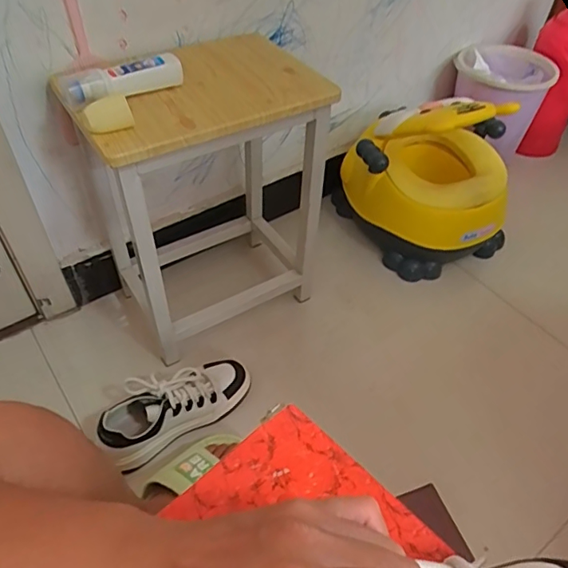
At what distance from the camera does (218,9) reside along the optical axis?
0.767 m

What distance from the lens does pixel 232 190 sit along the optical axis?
1029 millimetres

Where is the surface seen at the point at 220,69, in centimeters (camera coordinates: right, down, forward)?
(-9.4, -31.6, 74.1)

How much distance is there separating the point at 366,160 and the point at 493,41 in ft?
2.049

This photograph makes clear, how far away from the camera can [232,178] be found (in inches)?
40.11

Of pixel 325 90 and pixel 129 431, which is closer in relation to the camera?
pixel 325 90

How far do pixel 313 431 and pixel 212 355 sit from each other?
601 mm

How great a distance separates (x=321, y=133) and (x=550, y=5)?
3.348 feet

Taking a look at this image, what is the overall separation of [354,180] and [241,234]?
0.899 ft

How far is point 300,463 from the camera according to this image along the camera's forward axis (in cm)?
33.6

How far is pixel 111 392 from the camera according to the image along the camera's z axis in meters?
0.861

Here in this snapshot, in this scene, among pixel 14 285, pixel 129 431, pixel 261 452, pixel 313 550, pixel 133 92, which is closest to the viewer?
pixel 313 550

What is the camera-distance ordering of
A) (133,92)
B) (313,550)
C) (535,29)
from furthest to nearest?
(535,29) → (133,92) → (313,550)

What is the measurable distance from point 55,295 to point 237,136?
0.519m

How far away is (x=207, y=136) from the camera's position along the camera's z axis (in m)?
0.606

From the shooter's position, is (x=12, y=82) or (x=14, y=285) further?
(x=14, y=285)

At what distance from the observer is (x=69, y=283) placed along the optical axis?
3.082 feet

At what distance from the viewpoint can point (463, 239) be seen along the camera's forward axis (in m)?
0.997

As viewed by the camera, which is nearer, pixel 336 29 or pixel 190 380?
pixel 190 380

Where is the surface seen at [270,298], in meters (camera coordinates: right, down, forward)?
(-0.024, 0.027, 0.933)

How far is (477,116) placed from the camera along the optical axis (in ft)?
3.010

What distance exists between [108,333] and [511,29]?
125.7 cm

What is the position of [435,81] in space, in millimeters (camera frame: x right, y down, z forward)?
(366, -490, 1215)
